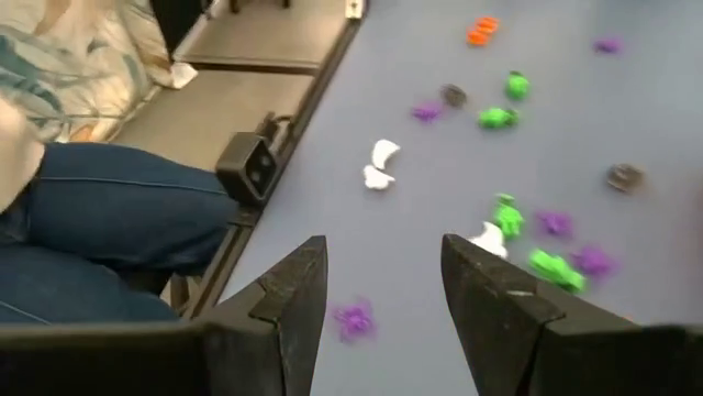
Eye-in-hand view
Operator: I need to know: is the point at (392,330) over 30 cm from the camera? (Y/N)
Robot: N
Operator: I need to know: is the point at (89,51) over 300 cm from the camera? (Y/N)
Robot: N
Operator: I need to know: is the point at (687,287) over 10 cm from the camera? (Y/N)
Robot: Y
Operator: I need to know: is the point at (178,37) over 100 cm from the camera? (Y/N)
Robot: Y
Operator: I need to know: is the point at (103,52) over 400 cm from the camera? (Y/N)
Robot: N
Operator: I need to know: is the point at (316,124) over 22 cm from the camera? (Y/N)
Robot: Y
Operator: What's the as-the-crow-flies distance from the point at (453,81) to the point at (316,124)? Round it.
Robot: 16 cm
